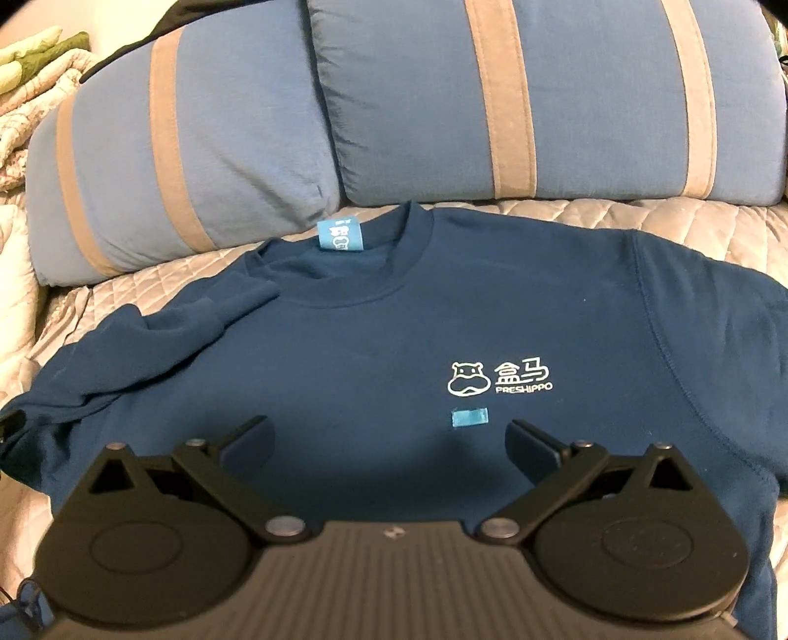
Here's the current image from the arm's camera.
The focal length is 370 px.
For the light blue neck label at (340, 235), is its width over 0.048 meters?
no
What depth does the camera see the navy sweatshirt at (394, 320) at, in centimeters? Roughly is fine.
25 centimeters
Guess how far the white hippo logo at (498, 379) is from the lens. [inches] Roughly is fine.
8 inches
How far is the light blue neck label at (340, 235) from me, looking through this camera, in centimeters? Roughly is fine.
31 centimeters
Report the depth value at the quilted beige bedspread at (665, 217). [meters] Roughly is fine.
0.25 meters
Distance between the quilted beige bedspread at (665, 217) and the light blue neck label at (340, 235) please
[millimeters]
298 millimeters
